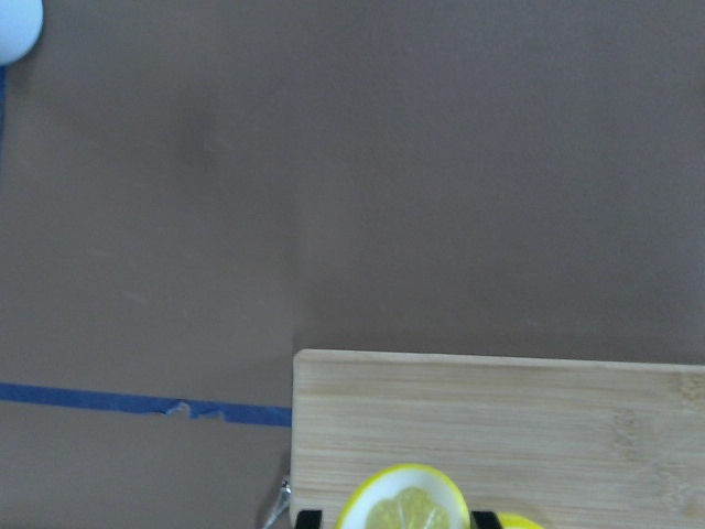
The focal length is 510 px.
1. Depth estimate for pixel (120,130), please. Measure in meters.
0.292 m, roughly.
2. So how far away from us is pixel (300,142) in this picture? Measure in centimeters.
Pixel (300,142) sits about 27.9 cm away.
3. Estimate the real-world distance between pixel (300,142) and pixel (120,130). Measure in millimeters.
approx 106 mm
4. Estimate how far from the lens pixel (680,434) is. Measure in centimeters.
That's 23.6 cm.
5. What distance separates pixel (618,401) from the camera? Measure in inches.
9.4 in from the camera.
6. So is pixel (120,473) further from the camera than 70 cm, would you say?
No.
